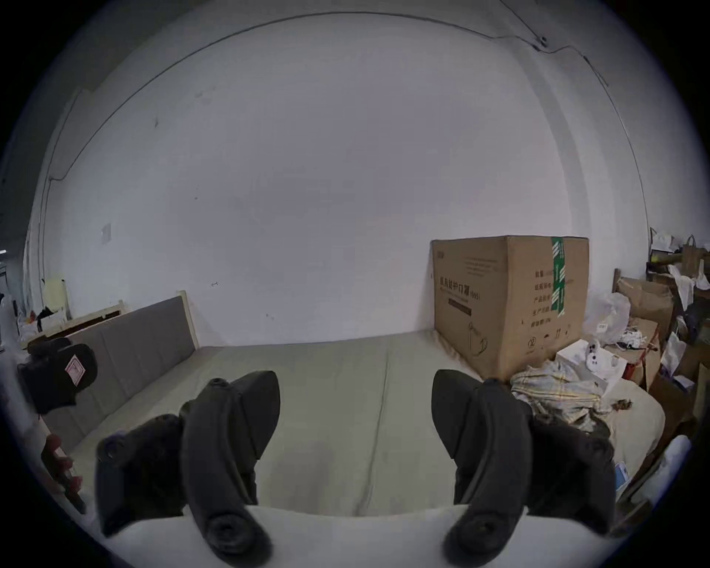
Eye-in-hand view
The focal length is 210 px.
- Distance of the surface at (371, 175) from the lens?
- 40 in
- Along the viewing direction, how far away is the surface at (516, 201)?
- 41 in
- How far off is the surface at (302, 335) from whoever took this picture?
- 45 in
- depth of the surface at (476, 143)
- 39 in
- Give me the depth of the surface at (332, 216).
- 42 in
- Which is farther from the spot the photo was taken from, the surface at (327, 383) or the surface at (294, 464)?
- the surface at (327, 383)
